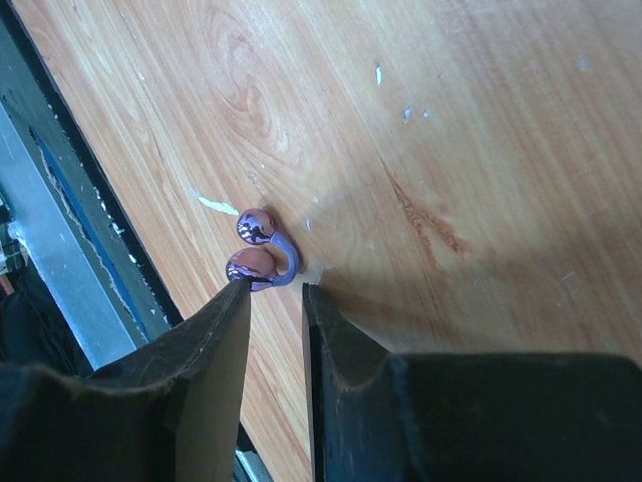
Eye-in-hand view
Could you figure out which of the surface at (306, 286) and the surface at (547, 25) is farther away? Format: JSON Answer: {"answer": "surface at (306, 286)"}
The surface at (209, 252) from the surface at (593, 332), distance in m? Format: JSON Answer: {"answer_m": 0.154}
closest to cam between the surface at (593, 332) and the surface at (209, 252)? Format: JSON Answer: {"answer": "surface at (593, 332)"}
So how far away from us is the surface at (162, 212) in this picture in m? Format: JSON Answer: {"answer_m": 0.220}
